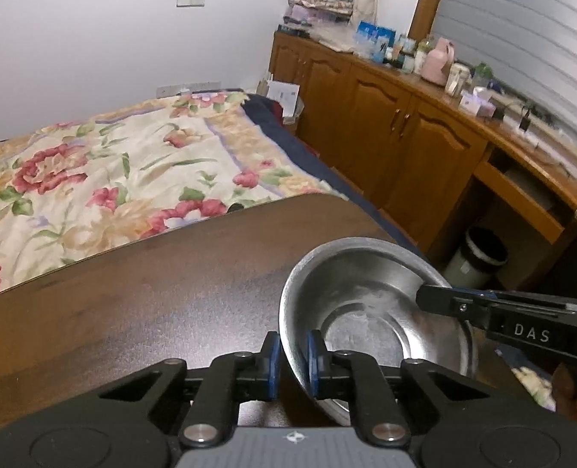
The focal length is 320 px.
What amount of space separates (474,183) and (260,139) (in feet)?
2.570

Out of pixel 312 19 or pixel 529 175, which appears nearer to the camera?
pixel 529 175

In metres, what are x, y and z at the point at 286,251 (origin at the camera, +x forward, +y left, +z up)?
(0.262, 0.002, -0.015)

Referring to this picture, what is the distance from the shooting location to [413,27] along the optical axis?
139.1 centimetres

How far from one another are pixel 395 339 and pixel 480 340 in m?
0.095

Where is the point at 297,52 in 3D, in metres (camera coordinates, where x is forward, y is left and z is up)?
(1.676, -0.043, 1.081)

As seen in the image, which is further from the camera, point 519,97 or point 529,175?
point 519,97

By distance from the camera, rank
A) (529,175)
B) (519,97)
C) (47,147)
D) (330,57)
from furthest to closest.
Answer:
(330,57) → (519,97) → (529,175) → (47,147)

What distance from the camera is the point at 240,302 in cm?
21.7

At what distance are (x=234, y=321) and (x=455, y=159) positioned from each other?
1127 millimetres

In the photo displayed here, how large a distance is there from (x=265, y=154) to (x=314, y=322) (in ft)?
2.598

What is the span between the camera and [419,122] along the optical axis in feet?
3.764

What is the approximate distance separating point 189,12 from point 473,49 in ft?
4.996

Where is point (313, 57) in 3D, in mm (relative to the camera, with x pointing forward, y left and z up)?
(1576, -127, 983)

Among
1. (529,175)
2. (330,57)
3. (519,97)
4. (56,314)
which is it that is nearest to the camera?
(56,314)

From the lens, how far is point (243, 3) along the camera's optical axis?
1.553 m

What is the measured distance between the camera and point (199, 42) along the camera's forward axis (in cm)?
161.1

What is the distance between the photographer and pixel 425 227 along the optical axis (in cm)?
125.9

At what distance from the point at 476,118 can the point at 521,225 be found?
0.529 meters

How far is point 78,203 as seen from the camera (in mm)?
649

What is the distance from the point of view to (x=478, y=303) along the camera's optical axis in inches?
6.21

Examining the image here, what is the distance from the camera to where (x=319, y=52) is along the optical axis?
1522 millimetres

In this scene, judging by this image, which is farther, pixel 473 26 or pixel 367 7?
pixel 367 7
